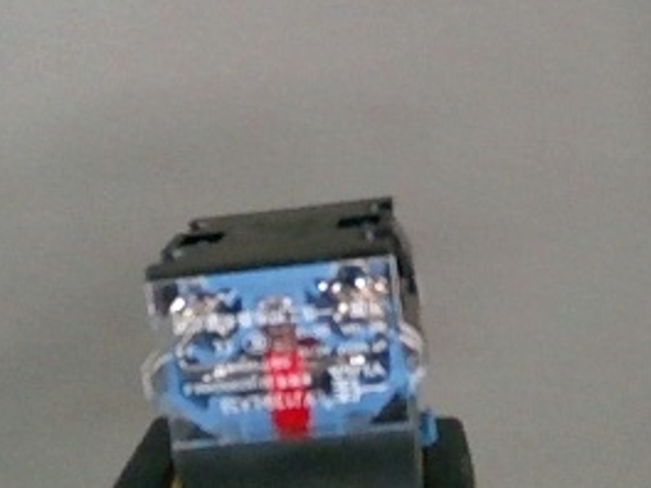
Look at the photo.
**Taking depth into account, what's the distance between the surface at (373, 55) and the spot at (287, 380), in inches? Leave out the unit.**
9

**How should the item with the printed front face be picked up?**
Gently by its sides, without pressing the front

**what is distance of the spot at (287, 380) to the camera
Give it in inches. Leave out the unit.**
5

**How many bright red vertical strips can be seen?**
One

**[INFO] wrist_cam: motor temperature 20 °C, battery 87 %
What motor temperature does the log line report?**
20 °C

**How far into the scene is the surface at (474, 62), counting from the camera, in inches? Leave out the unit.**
14

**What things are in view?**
A blue and black electrical-looking part, dark gripper-like pieces, and a plain grey surface

